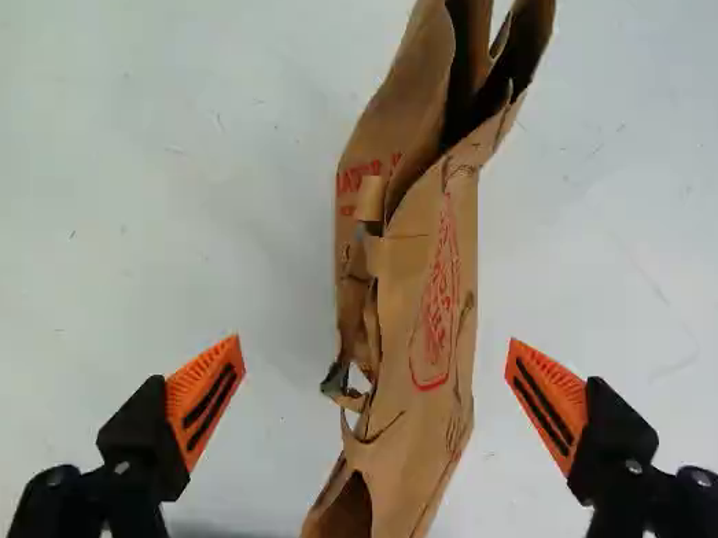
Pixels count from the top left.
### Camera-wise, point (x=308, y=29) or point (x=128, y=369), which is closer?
point (x=308, y=29)

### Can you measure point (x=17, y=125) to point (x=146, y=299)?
approx. 27.4 centimeters

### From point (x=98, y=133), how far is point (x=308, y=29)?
approx. 29.9 centimeters

